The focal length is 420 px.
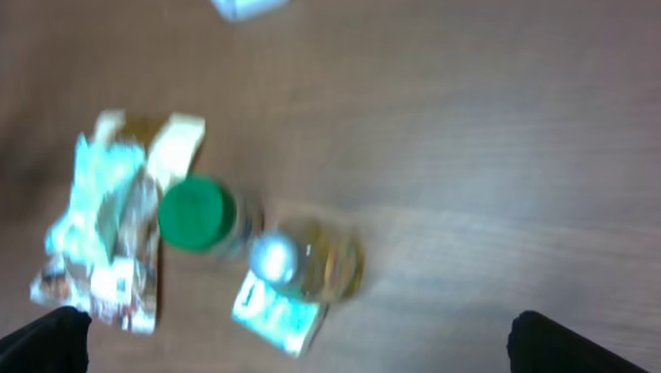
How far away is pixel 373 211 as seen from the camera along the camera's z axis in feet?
1.299

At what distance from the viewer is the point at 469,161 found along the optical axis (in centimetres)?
38.2

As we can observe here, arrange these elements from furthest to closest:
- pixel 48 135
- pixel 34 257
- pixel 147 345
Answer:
1. pixel 48 135
2. pixel 34 257
3. pixel 147 345

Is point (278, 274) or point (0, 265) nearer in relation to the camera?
point (278, 274)

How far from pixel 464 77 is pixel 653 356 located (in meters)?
0.264

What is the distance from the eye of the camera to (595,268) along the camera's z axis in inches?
13.40

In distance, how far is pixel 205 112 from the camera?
469 millimetres

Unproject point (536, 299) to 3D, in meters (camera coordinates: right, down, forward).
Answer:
(0.165, 0.090, 0.346)

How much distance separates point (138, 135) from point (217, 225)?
217 mm

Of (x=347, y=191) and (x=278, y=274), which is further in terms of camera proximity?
(x=347, y=191)

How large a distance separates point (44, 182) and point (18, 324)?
171mm

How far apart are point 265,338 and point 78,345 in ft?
1.074

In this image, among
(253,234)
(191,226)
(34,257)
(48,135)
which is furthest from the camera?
(48,135)

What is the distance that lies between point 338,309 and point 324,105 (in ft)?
0.658

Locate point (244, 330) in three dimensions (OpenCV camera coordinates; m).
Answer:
(-0.083, 0.139, 0.406)

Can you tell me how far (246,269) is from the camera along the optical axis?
41.8 centimetres

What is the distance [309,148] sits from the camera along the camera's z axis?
426 millimetres

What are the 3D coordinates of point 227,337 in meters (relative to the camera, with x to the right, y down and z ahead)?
(-0.100, 0.147, 0.409)

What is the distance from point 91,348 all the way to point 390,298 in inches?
13.01

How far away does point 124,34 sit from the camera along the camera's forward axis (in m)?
0.530

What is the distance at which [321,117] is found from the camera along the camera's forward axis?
429mm

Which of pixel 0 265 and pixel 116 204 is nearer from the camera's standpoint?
pixel 116 204

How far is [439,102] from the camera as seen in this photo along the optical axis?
1.314ft
